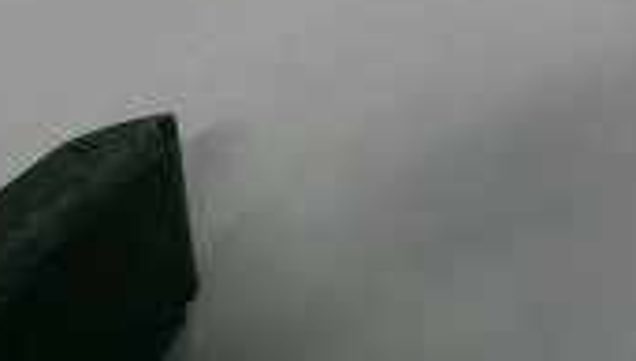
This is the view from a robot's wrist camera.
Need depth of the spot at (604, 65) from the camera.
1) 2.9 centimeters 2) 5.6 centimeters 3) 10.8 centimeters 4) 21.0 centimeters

3

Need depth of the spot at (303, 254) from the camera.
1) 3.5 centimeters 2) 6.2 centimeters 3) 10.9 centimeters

3

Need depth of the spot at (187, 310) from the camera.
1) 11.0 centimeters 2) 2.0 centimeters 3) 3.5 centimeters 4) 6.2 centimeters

1

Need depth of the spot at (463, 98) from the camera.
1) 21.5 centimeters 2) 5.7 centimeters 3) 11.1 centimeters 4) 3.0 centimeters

3

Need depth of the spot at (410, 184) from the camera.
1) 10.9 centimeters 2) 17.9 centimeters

1

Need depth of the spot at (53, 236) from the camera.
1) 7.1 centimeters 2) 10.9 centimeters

1

